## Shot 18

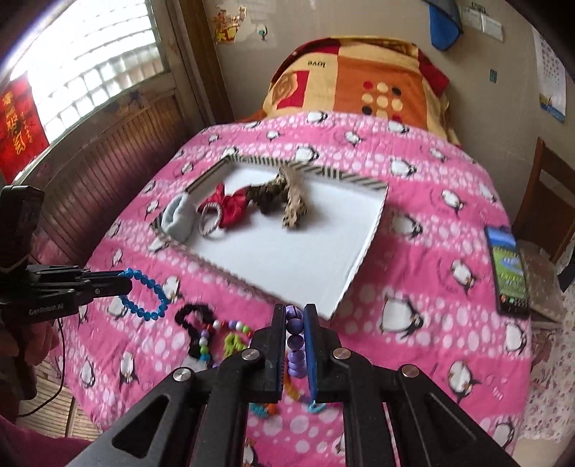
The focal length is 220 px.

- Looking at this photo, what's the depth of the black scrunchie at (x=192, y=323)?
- Its depth is about 247 mm.
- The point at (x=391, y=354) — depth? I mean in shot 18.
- I'd say 196 mm.
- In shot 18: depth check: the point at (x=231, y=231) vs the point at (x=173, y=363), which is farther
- The point at (x=231, y=231), by depth.
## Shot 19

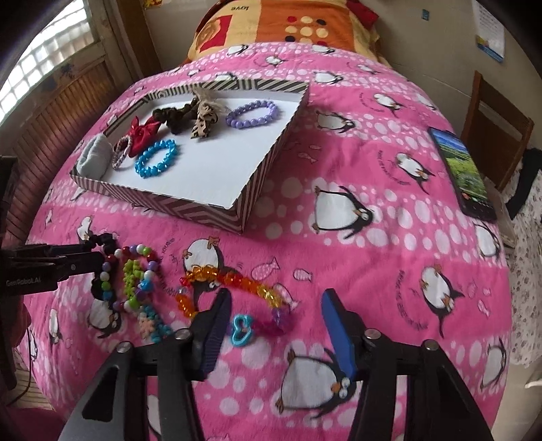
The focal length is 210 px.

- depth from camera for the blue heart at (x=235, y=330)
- Maybe 131 mm.
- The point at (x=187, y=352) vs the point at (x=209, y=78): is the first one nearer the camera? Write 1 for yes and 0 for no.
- 1
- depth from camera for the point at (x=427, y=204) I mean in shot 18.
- That's 304 mm.
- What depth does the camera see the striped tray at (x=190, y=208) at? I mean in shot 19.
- It's about 145 mm away.
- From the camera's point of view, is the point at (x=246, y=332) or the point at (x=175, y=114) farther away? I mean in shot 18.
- Farther: the point at (x=175, y=114)
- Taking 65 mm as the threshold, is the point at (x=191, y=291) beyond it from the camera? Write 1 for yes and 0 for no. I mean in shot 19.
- 1
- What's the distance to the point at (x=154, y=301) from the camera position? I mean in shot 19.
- Around 144 mm.
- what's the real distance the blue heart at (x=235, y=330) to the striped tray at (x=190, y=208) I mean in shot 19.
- Looks like 93 mm.
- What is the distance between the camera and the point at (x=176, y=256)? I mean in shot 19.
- It's about 160 mm away.
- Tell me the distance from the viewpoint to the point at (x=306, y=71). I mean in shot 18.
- Close to 482 mm.
